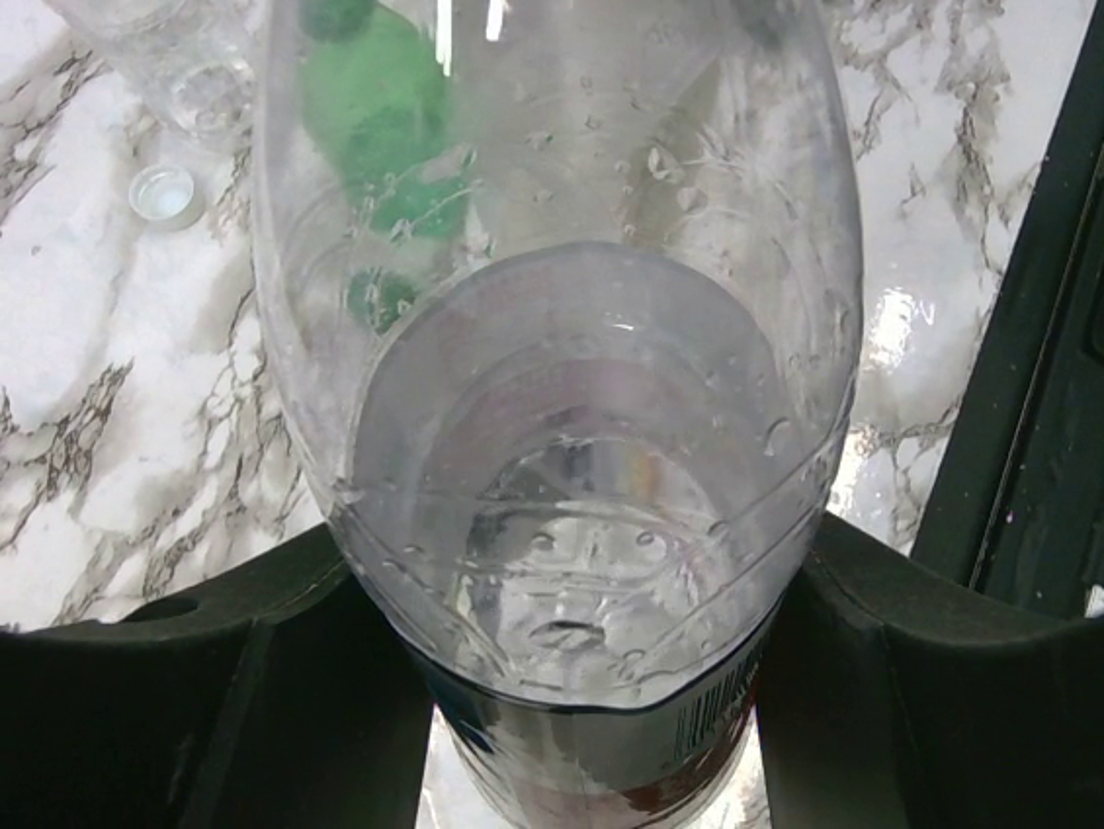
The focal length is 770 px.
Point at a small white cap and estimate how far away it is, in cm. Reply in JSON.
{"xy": [163, 194], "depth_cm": 39.0}
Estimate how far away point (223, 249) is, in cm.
38.3
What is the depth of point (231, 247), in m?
0.38
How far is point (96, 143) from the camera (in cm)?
39.6
